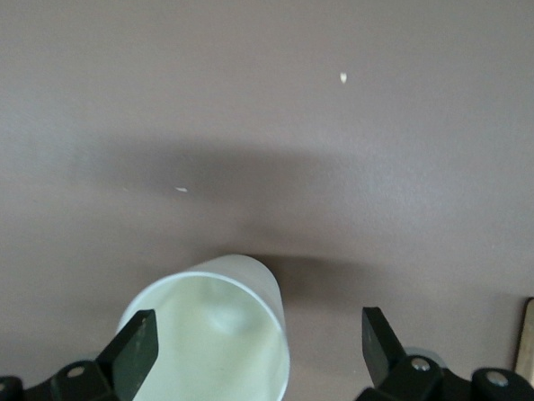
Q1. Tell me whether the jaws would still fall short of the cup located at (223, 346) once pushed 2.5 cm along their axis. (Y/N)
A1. Y

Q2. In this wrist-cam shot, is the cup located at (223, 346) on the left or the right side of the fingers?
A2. left

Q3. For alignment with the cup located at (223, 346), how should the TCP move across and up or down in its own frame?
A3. left 2.5 cm, down 4.3 cm

